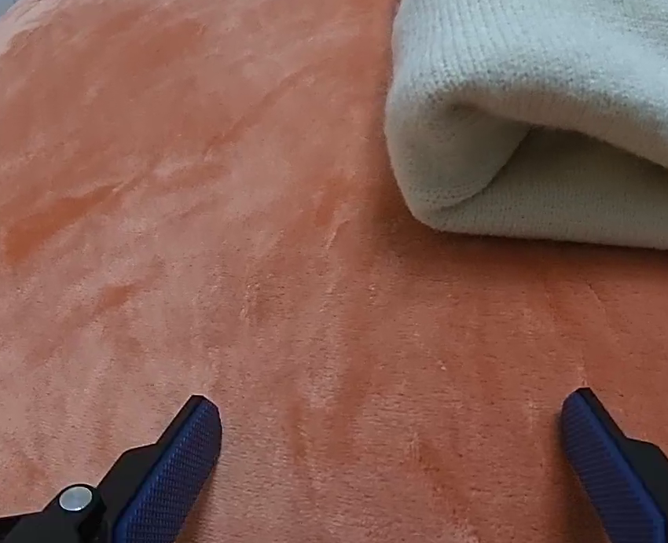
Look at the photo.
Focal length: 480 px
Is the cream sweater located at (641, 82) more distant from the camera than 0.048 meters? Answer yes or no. yes
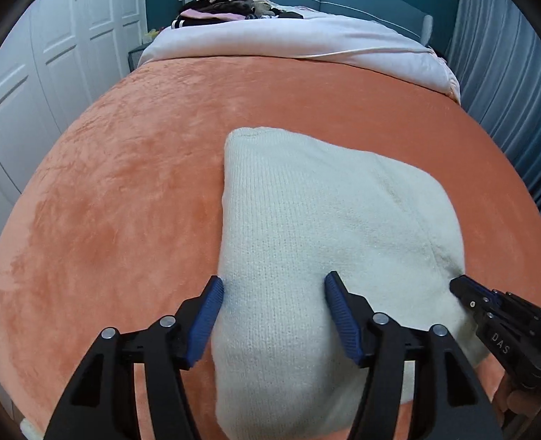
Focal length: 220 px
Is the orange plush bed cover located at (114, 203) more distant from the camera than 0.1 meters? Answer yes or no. yes
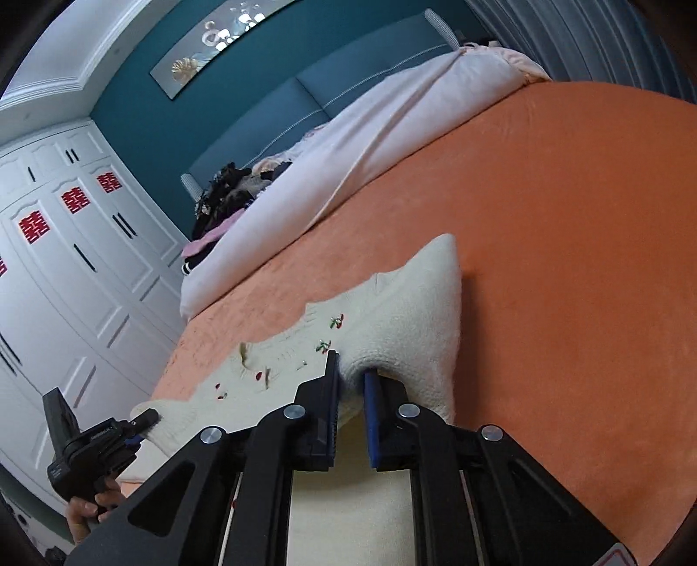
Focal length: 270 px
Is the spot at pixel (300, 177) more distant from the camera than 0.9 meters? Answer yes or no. no
